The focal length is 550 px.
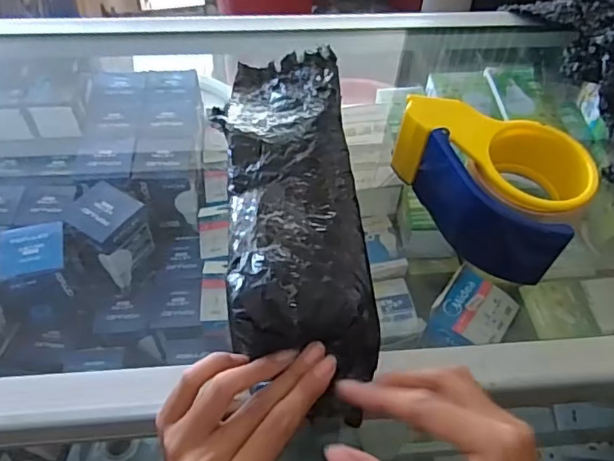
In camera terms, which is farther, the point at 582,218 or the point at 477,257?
the point at 582,218

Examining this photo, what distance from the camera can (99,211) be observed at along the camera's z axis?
1.567 feet

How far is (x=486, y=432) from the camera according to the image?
238mm

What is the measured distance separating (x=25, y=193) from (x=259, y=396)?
34.9 cm

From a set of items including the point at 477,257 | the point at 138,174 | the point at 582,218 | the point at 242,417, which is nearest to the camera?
the point at 242,417

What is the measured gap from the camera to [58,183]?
0.521 metres

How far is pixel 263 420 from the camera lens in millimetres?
276

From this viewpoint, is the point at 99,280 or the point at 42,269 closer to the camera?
the point at 42,269

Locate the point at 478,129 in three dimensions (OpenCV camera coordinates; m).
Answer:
(0.117, -0.069, 0.373)

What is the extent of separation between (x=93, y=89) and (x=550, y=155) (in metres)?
0.440

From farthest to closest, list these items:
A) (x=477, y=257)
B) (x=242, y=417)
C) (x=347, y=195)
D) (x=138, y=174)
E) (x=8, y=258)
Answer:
(x=138, y=174), (x=8, y=258), (x=477, y=257), (x=347, y=195), (x=242, y=417)

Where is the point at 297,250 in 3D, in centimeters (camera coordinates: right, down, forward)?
(-0.5, 1.1, 30.8)

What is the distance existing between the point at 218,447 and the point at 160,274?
304 mm

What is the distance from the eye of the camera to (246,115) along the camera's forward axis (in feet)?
1.257

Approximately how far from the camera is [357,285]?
0.990ft

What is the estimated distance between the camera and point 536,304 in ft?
1.656

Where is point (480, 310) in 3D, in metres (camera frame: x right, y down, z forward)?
(0.155, 0.071, 0.487)

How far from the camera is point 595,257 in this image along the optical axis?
540 millimetres

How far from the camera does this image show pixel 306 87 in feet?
1.312

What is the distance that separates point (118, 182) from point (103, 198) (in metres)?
0.021

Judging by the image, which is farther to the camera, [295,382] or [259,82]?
[259,82]

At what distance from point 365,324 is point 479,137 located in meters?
0.160

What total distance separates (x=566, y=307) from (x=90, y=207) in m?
0.437
